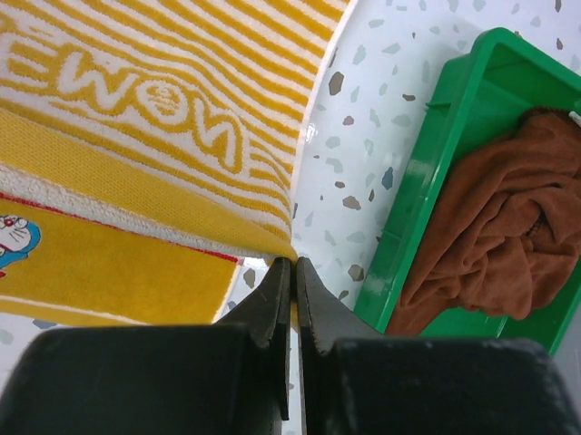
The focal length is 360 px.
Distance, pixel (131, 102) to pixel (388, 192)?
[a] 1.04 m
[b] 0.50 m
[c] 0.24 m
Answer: c
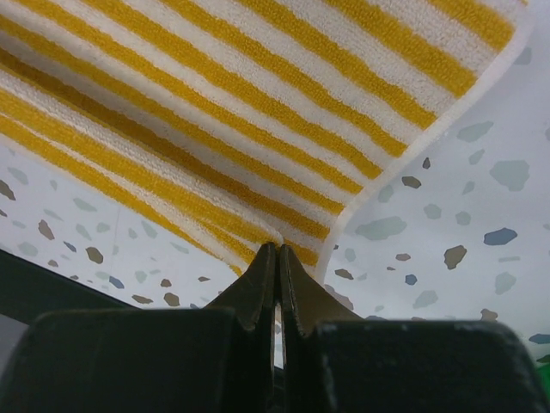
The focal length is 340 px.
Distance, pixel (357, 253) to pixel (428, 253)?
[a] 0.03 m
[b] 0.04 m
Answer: b
